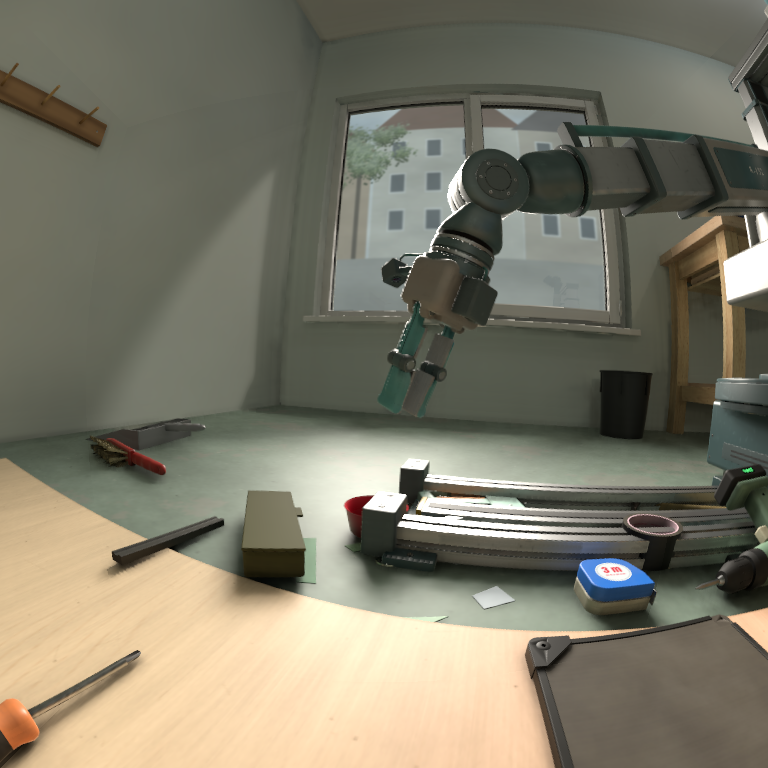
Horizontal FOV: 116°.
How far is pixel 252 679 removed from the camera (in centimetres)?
19.0

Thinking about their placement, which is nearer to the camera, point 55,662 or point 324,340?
point 55,662

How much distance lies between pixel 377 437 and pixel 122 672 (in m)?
1.069

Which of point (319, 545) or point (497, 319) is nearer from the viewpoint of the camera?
point (319, 545)

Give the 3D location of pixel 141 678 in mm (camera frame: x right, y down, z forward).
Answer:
(-161, 196, 161)

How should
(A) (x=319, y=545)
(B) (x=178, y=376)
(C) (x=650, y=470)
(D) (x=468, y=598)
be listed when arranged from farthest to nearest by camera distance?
(B) (x=178, y=376), (C) (x=650, y=470), (A) (x=319, y=545), (D) (x=468, y=598)

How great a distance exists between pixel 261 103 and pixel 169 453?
175.6cm

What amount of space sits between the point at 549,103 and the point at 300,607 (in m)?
2.525

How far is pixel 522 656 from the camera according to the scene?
8.79 inches

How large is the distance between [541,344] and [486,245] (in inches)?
59.31

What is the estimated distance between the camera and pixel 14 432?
64.0 cm

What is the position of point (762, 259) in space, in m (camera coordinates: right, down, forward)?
(0.614, -0.202, 0.371)

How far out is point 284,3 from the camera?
55.37 inches

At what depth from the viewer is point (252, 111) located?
145.3cm

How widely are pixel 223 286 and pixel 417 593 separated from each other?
4.934 ft

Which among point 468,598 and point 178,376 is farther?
point 178,376

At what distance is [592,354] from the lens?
1.621 meters

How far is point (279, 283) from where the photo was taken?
194.7cm

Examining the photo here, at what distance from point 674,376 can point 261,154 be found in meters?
2.296

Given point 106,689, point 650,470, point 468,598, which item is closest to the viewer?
point 106,689

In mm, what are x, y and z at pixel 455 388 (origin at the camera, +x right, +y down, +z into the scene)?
(343, 22, 1798)

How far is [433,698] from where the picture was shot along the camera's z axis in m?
0.186

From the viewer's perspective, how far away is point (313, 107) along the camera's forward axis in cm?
196.7
